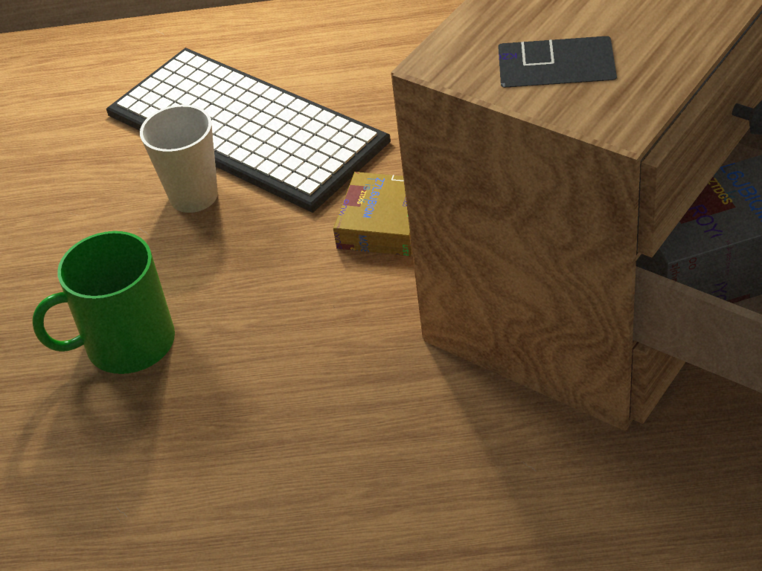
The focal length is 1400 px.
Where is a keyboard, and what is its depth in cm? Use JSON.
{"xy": [259, 128], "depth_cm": 149.9}
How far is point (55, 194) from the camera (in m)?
1.483
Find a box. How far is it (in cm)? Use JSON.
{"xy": [374, 215], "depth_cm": 136.8}
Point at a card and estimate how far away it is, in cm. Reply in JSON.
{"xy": [556, 62], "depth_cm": 105.7}
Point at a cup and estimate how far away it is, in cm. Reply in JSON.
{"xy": [184, 164], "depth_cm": 138.5}
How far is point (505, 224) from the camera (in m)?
1.104
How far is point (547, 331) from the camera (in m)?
1.165
